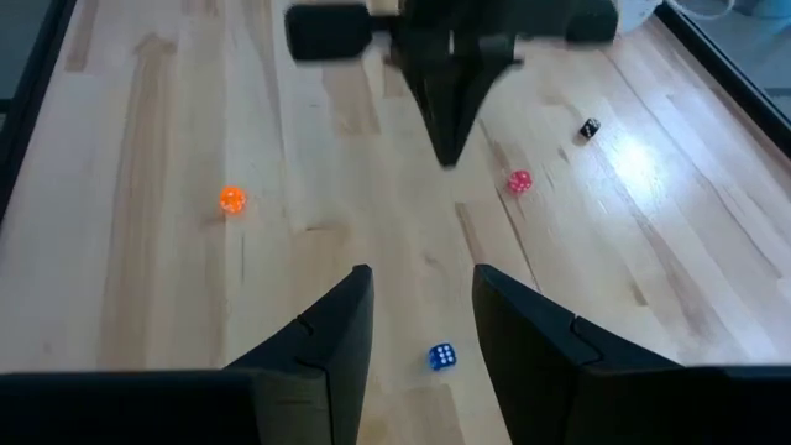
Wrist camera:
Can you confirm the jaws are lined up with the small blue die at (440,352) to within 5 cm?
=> nope
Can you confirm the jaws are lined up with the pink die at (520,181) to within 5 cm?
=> nope
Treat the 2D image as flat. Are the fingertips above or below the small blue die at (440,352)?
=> above
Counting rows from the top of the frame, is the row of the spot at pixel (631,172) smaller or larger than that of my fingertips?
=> smaller
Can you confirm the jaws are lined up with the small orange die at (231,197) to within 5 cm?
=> nope
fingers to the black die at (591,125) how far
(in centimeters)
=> 36.2 cm
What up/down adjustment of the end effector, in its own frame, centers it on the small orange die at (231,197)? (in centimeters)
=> down by 3.1 cm
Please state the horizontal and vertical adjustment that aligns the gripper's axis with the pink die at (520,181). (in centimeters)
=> right by 9.8 cm, then down by 3.5 cm
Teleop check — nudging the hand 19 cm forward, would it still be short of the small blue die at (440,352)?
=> nope
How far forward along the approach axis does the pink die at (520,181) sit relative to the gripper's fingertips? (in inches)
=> 9.5 in
